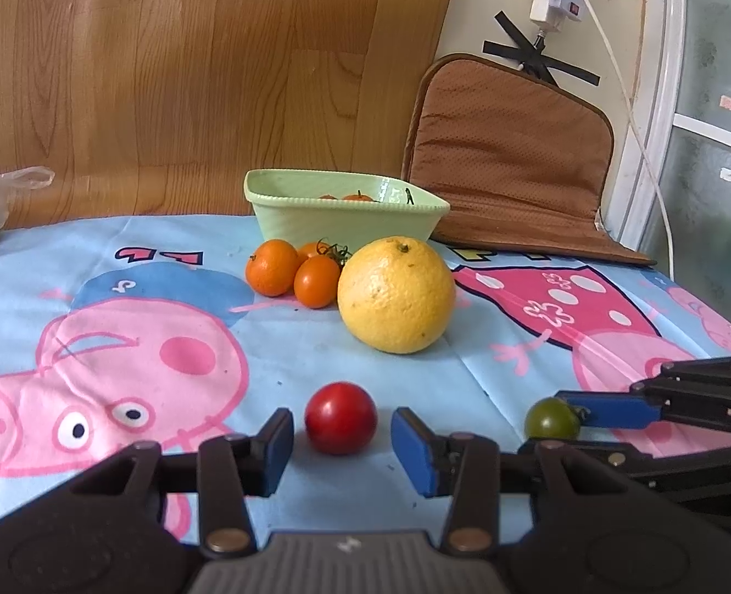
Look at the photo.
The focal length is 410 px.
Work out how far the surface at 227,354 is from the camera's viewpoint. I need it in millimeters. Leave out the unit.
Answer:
202
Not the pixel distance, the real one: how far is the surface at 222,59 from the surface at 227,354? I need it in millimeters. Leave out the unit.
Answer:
351
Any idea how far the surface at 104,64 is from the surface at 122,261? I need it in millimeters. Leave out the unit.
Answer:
260
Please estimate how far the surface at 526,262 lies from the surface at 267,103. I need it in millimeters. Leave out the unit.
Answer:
333
